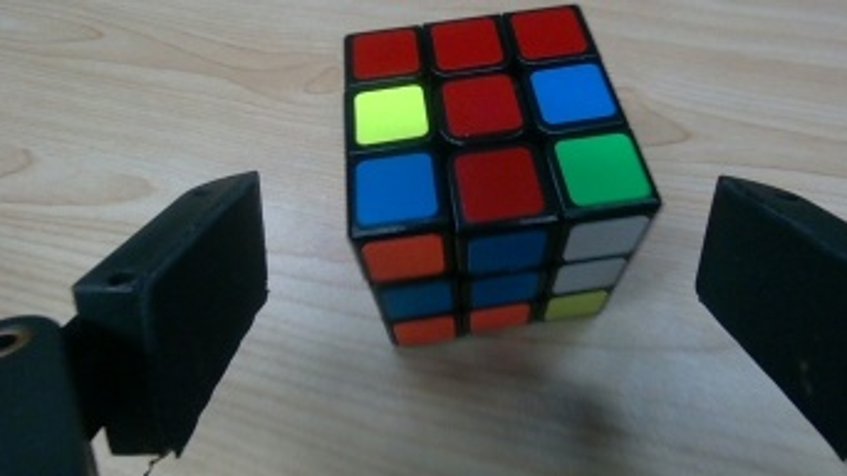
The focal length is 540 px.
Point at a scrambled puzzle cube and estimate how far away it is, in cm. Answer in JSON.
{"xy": [506, 202], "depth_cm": 9.8}
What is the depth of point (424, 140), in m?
0.105
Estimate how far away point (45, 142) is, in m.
0.190
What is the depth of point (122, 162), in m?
0.182
